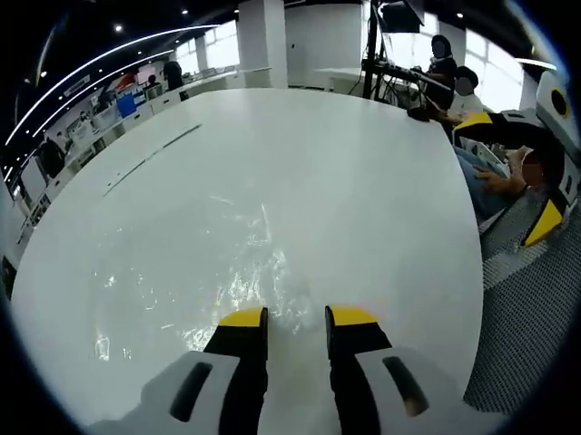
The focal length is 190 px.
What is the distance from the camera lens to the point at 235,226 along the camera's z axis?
183mm

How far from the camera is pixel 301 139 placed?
30.6cm

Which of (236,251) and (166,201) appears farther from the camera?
(166,201)

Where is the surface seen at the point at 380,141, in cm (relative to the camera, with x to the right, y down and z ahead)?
(15.6, -13.8, 30.4)

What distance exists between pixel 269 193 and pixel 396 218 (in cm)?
14.2

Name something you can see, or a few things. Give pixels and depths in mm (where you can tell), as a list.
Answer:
- white table (363, 181): 224 mm
- clear plastic zip bag (245, 272)

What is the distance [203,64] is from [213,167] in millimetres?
6133

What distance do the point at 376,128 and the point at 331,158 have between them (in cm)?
18.3

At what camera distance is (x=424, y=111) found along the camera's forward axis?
0.422 metres

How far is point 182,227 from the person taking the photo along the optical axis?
18.2 cm

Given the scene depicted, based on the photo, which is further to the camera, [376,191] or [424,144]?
[424,144]

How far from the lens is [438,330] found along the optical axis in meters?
0.101

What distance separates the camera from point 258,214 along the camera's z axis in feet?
0.631

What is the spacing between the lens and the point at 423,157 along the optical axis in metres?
0.274

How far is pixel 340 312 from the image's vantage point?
0.091 meters

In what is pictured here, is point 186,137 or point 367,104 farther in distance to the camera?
point 367,104

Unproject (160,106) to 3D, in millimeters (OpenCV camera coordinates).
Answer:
(-1659, -1372, 1624)

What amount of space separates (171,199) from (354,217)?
226mm
